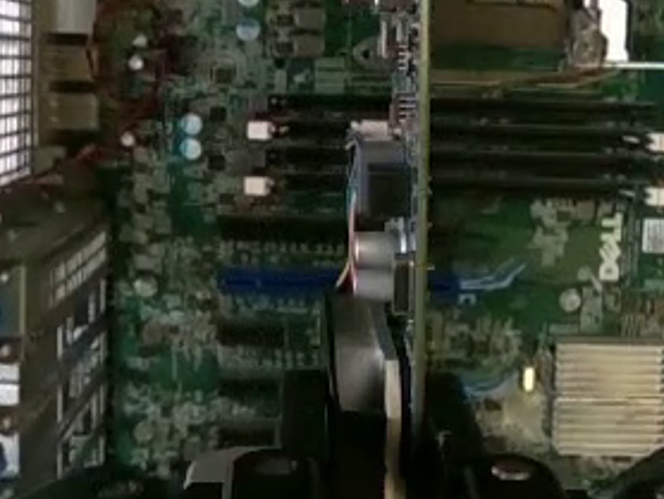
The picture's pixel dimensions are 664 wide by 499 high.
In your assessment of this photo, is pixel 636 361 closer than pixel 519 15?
No

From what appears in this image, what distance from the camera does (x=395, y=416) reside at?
138 mm

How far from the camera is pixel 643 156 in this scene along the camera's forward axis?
1.162 ft

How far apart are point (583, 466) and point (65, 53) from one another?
253 millimetres

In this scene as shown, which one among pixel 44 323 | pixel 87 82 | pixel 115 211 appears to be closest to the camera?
pixel 44 323

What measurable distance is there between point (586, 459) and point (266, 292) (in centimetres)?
14.0

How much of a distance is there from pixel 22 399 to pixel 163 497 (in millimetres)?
174

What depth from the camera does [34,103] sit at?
1.037 feet

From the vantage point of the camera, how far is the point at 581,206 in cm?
36.1

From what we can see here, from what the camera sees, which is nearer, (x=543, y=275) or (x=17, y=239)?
(x=17, y=239)

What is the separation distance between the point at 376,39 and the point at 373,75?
13 mm

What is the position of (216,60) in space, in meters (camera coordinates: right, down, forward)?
(-0.044, -0.072, 0.350)

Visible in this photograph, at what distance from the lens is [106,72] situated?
1.129 feet

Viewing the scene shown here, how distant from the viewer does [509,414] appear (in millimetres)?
376

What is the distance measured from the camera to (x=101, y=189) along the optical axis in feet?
1.18

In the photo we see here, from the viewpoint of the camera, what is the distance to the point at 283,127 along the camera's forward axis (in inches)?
13.71

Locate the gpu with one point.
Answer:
(390,280)

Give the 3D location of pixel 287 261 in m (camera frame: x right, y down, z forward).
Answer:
(-0.017, 0.004, 0.365)
